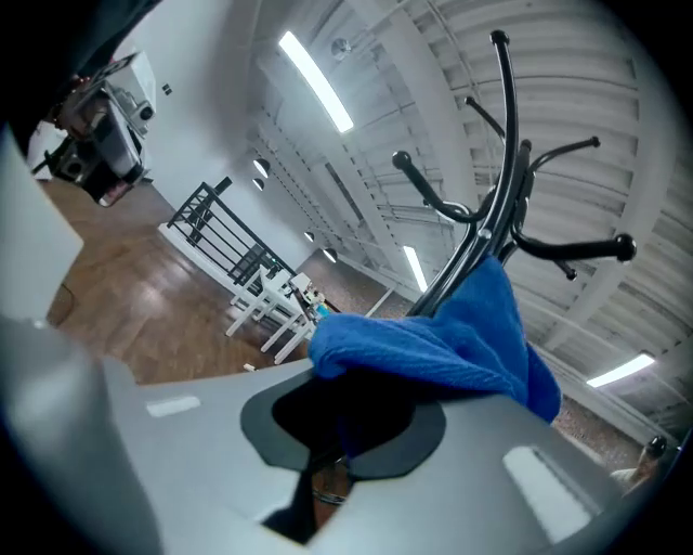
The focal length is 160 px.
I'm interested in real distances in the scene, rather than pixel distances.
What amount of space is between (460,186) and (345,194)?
88.57 inches

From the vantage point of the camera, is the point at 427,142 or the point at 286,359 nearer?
the point at 427,142

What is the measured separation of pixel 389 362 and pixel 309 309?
2502 mm

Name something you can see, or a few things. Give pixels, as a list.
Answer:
- cloth (433, 336)
- pole (468, 255)

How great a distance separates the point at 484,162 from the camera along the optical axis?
107.8cm

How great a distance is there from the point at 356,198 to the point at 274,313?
105.98 inches

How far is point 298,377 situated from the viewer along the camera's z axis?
2.39 inches

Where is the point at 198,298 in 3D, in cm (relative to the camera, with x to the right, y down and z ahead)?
(-181.3, 28.5, 153.0)

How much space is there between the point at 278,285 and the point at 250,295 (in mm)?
1334

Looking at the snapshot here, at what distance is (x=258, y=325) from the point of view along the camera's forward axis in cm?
229.2

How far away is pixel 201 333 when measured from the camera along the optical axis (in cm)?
121.5

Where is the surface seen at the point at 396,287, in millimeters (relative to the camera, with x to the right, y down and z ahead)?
(1289, 357, 4390)

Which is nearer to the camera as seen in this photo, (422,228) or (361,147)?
(361,147)

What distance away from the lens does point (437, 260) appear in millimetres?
2891

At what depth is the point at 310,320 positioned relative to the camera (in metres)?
2.03

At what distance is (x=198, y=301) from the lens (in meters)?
1.50

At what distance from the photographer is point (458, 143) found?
3.307 ft

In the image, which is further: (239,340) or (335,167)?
(335,167)
